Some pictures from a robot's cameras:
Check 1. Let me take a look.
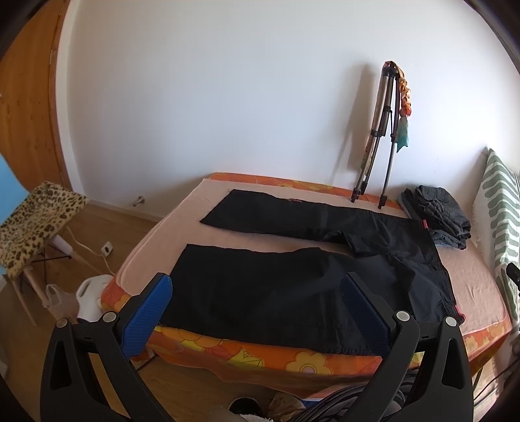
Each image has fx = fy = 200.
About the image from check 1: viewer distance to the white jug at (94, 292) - 40.5 cm.
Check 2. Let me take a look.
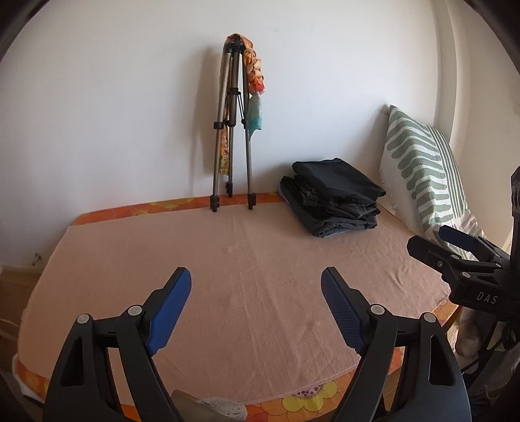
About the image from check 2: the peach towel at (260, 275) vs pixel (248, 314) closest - Pixel (248, 314).
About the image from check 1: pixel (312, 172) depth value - 71.9 cm.
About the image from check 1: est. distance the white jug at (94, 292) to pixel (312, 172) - 83.3 cm.
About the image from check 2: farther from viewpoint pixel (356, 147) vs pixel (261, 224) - Pixel (356, 147).
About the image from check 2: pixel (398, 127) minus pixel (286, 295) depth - 24.2 cm.
